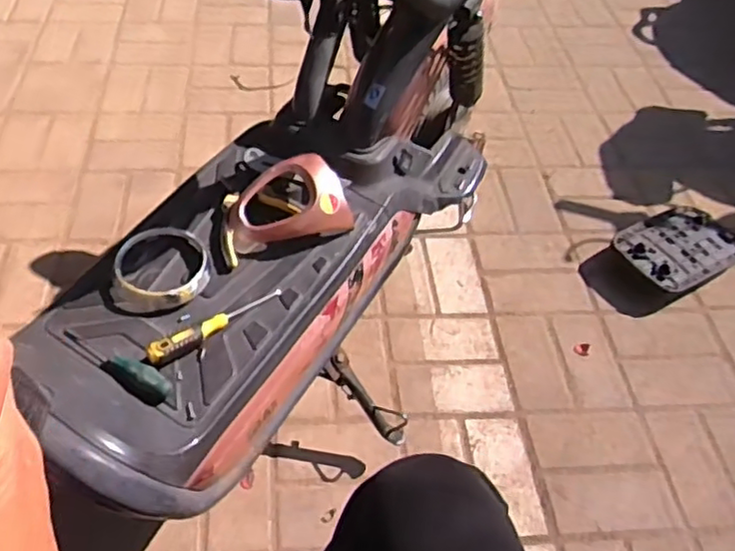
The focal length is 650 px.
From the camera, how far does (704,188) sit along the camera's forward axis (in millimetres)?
1369

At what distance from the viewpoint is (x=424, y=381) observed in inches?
41.47

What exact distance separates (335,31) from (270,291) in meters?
0.334

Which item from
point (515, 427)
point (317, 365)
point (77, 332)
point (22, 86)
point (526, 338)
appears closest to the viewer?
point (77, 332)

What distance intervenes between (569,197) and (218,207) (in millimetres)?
805

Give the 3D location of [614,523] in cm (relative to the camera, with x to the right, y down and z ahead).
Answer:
(34.4, 34.7, 92.9)

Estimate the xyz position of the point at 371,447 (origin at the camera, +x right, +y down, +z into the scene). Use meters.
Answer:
(0.006, 0.258, 0.972)

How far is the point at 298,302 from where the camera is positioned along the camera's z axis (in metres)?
0.743

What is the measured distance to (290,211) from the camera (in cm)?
78.2

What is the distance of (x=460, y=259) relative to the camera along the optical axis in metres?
1.218

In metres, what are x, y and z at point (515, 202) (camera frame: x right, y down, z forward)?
(0.298, -0.148, 1.330)

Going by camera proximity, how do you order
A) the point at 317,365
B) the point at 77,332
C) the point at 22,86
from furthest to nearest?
the point at 22,86
the point at 317,365
the point at 77,332

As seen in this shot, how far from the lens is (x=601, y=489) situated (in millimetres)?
959

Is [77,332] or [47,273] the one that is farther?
[47,273]

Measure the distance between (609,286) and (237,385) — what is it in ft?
2.503

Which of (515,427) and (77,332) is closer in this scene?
(77,332)

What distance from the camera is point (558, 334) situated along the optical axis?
112.3cm

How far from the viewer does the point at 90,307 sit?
0.711 metres

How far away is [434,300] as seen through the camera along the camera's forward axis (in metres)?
1.171

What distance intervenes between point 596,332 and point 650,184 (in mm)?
421

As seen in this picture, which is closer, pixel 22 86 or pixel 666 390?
pixel 666 390

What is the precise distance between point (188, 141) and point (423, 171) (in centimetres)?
64.4

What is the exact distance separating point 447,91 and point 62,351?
0.689m
